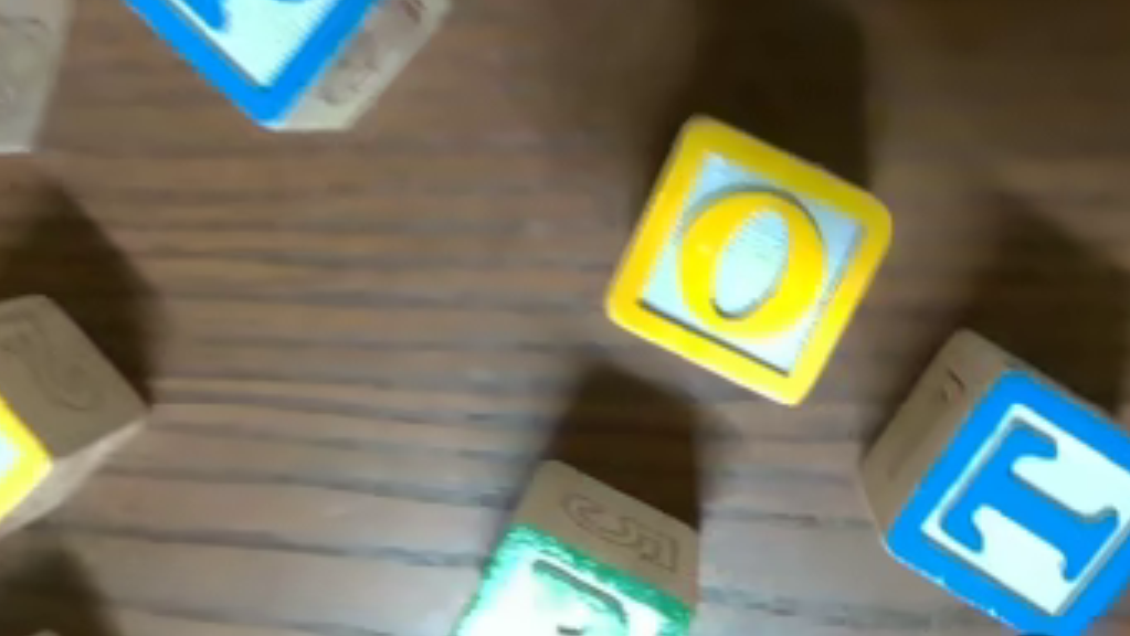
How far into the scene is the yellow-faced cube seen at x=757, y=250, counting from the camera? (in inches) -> 5.6 inches
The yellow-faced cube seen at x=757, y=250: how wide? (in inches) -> 1.2 inches
